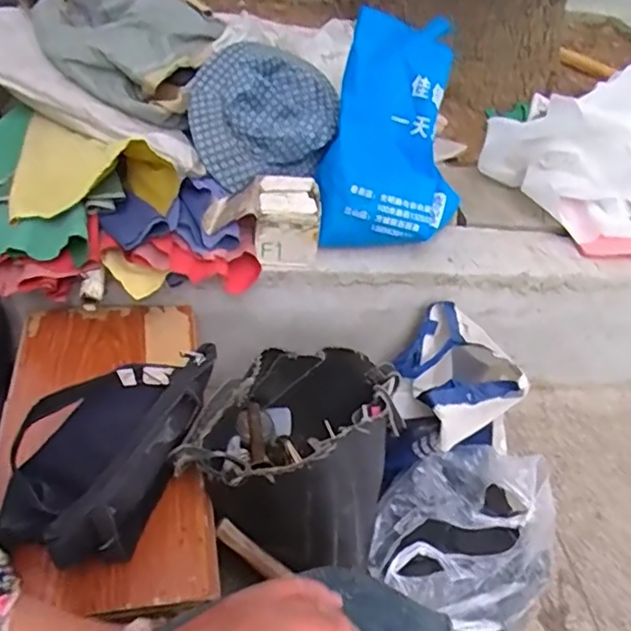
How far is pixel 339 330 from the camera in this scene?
110.5 centimetres

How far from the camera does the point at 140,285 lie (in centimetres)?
95.2

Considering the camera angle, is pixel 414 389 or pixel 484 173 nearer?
pixel 414 389

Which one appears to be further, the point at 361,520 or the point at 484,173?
the point at 484,173

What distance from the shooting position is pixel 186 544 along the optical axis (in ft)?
2.34

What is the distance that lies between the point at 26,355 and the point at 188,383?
41.1 cm

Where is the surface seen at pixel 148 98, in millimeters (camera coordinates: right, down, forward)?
(-311, -404, 1168)

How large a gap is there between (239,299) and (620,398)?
757 millimetres

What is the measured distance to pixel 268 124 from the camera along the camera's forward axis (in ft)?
3.52

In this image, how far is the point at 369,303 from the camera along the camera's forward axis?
106.4 centimetres

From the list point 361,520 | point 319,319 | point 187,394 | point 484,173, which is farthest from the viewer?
point 484,173

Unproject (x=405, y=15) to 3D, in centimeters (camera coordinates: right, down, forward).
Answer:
(23.1, -77.2, 161.2)

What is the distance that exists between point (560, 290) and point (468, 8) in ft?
2.76

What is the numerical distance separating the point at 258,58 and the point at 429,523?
2.561ft

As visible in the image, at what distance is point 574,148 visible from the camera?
1.08 m

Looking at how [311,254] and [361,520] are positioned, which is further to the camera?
[311,254]

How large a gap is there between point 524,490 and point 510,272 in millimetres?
386

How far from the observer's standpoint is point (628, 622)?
0.88 m

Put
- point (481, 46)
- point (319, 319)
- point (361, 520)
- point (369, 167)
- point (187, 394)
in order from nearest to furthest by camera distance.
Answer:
point (187, 394) < point (361, 520) < point (369, 167) < point (319, 319) < point (481, 46)

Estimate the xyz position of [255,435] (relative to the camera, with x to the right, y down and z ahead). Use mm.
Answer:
(-93, 187, 975)

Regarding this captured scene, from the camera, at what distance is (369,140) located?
3.102 feet

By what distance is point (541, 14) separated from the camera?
156.5 centimetres

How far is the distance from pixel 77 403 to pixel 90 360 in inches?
9.84
